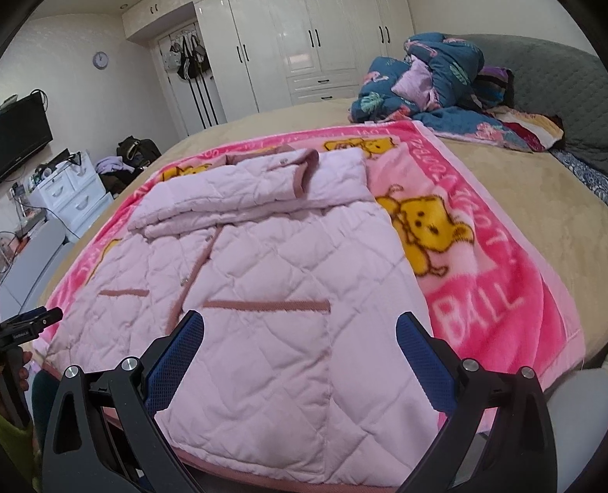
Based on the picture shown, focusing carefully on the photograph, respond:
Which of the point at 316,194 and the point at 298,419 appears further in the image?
the point at 316,194

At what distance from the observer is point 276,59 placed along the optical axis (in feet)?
6.591

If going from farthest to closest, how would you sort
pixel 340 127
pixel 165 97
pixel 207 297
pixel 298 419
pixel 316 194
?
pixel 165 97
pixel 340 127
pixel 316 194
pixel 207 297
pixel 298 419

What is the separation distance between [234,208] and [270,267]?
15.2cm

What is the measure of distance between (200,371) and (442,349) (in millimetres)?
200

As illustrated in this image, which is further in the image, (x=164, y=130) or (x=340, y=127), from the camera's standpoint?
(x=164, y=130)

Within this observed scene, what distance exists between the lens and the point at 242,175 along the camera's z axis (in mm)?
414

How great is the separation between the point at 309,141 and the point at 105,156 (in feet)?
7.384

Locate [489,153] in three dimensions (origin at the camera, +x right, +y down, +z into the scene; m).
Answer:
(0.575, -0.288, 0.527)

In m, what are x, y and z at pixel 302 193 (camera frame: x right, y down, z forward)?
(-0.003, -0.078, 0.349)

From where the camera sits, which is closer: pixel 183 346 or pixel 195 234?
pixel 183 346

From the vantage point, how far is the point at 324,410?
0.147m

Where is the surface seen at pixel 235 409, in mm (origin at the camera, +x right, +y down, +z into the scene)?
(-55, 132, 154)

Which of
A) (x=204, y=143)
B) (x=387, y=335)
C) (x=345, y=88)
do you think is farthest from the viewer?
(x=345, y=88)

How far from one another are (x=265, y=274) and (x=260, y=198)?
139mm

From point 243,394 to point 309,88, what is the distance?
2832mm

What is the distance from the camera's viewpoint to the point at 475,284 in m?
0.214

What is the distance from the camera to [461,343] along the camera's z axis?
0.565 feet

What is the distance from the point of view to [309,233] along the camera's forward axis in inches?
12.50

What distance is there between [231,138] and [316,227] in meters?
1.010

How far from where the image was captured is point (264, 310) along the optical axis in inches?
9.05

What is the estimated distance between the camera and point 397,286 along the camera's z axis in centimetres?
21.7

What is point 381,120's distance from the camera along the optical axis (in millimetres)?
832
